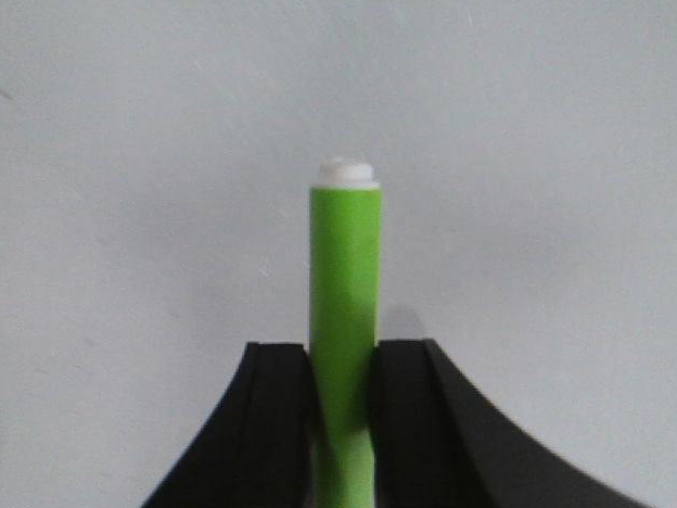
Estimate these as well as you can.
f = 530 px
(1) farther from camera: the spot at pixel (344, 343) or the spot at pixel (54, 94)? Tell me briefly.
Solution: Looks like the spot at pixel (54, 94).
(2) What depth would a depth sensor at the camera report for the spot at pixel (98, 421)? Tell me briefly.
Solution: It's 197 millimeters away.
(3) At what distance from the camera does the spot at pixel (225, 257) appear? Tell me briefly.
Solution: It's about 191 millimeters away.
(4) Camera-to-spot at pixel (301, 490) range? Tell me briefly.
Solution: 77 millimeters from the camera.
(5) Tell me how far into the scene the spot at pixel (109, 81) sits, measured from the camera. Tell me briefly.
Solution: It's 192 millimeters away.
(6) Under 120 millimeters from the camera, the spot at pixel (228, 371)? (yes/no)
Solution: no
